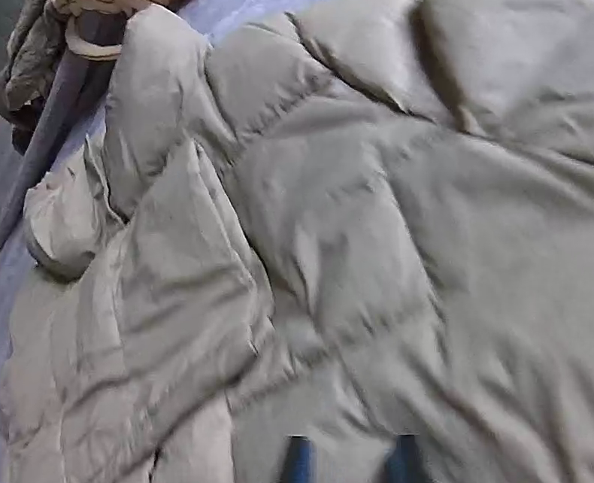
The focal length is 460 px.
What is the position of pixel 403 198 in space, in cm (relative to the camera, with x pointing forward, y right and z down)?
(15.1, 3.4, -1.4)

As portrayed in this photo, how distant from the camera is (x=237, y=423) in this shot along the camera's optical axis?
162mm

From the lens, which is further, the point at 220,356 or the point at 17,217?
the point at 17,217

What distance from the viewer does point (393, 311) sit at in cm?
13.6

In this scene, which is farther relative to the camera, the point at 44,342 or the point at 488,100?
the point at 44,342

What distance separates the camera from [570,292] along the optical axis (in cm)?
10.4

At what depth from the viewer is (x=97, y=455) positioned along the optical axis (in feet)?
0.717

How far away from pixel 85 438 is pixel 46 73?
18.62 inches

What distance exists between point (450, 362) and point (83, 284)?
0.243 meters

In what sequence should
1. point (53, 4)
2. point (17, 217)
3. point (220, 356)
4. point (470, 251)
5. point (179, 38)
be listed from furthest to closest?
1. point (17, 217)
2. point (53, 4)
3. point (179, 38)
4. point (220, 356)
5. point (470, 251)

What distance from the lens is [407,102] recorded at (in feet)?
0.551

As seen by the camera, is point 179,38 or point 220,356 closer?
point 220,356

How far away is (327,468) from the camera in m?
0.127

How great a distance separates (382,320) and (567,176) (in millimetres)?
70

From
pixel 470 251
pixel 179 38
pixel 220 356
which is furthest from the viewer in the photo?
pixel 179 38

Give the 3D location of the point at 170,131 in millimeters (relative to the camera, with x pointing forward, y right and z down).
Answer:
(279, -78, -70)

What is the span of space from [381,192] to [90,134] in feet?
1.627

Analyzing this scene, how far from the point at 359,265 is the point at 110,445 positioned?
0.161 m

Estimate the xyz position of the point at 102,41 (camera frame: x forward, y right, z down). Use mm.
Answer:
(489, -230, -247)

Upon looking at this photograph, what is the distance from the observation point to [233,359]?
0.582ft

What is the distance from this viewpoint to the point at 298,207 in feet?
0.607

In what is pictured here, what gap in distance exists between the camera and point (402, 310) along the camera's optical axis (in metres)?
0.134
